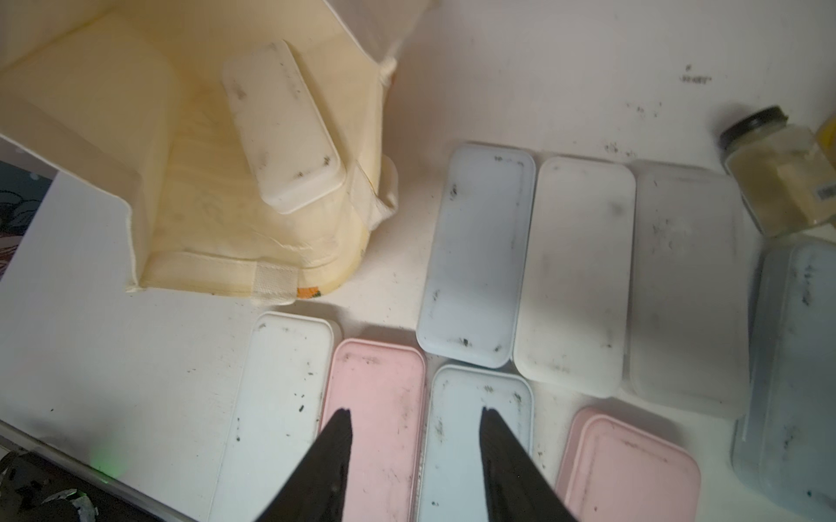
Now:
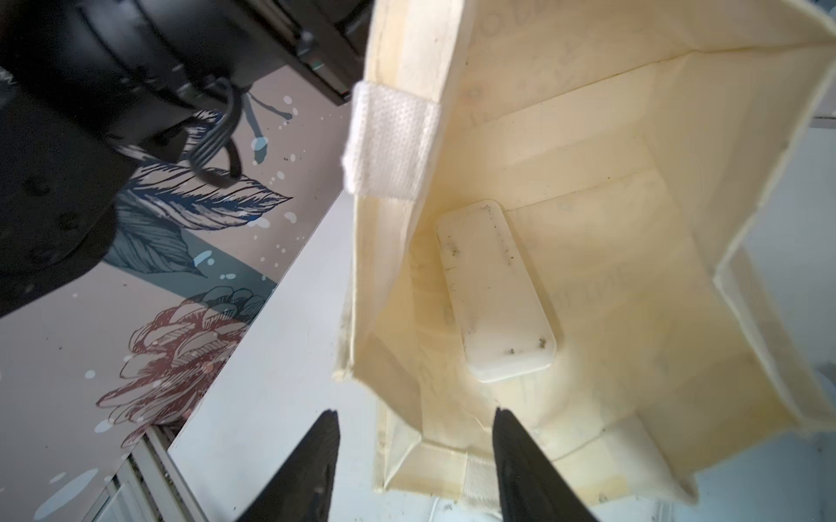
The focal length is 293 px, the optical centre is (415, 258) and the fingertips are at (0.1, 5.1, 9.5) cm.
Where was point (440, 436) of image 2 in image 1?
[223, 250]
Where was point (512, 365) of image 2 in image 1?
[303, 186]
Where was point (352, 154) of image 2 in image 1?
out of view
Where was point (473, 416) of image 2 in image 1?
[270, 238]
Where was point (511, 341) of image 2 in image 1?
[299, 165]
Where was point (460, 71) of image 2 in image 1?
out of view
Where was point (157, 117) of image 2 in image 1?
out of view
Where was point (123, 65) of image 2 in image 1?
out of view
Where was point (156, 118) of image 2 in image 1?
out of view
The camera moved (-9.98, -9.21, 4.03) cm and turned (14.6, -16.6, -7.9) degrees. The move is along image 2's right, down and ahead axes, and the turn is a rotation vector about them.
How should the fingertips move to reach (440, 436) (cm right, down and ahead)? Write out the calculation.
Match in image 1: (223, 250)
Lens distortion: small, but non-square pixels can throw off triangulation
Estimated depth ≈ 23.5 cm
Right of the camera ≈ 2.1 cm
Down from the camera ≈ 13.3 cm
From the fingertips = (right, down, depth) - fingertips = (2.1, 13.3, 23.5) - (0.1, 5.1, 9.5) = (2.0, 8.2, 14.0) cm
Would closing now pinch that exact spot? no
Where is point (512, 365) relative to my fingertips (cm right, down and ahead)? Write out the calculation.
Match in image 1: (303, 186)
Lens distortion: small, but non-square pixels can throw off triangulation
Estimated depth ≈ 27.6 cm
Right of the camera ≈ 9.2 cm
Down from the camera ≈ 9.4 cm
From the fingertips = (right, down, depth) - fingertips = (9.2, 9.4, 27.6) - (0.1, 5.1, 9.5) = (9.1, 4.3, 18.1) cm
Would closing now pinch that exact spot? no
